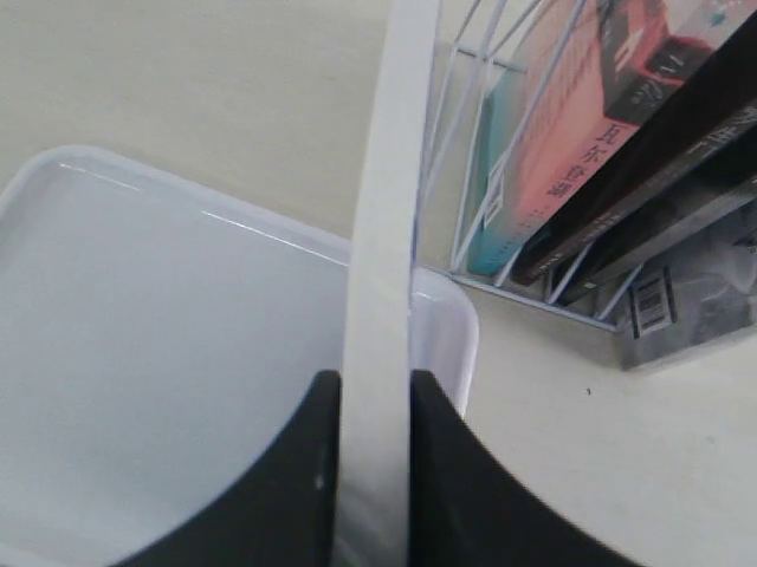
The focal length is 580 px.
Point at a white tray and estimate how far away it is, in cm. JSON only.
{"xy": [143, 356], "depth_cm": 29.4}
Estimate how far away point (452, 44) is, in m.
0.445
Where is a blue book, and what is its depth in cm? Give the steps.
Pixel: (385, 236)
Endpoints: (348, 281), (411, 284)
Apparent size = √((411 − 348)² + (284 − 281)²) = 63 px
True size ≈ 1.1 cm
Distance = focal length × true size ÷ apparent size = 580 × 1.1 ÷ 63 = 10.1 cm
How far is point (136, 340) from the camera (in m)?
0.296
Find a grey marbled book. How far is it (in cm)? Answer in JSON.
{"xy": [710, 285], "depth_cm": 29.0}
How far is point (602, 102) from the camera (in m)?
0.230
